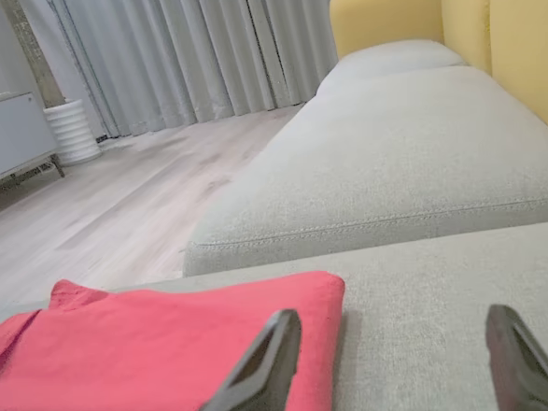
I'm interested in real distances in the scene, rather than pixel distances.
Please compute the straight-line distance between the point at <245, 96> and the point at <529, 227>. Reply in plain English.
distance from the point at <245, 96> to the point at <529, 227> is roughly 352.3cm
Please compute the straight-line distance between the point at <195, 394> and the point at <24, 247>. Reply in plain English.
distance from the point at <195, 394> to the point at <24, 247> is roughly 200.3cm
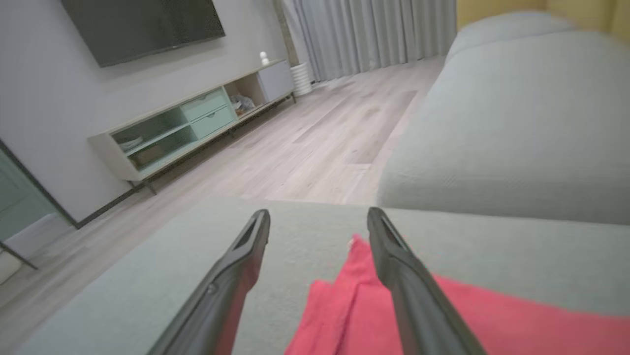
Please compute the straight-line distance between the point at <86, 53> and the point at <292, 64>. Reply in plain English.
distance from the point at <86, 53> to the point at <292, 64> is roughly 205.8cm
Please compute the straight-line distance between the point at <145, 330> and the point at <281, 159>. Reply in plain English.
distance from the point at <145, 330> to the point at <281, 159> is roughly 138.1cm
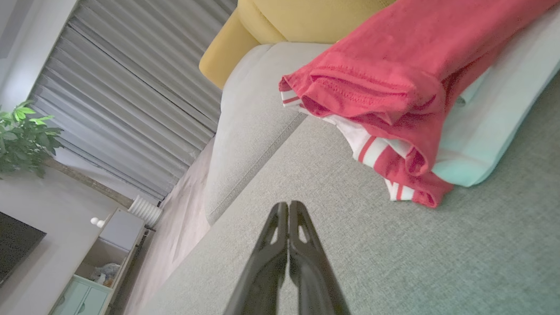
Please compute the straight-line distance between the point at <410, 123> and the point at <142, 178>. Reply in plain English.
distance from the point at <410, 123> to the point at <142, 178> is roughly 421.0cm
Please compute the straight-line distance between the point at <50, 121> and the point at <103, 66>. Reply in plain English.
distance from the point at <50, 121> to the point at <103, 66> is roughly 88.2cm
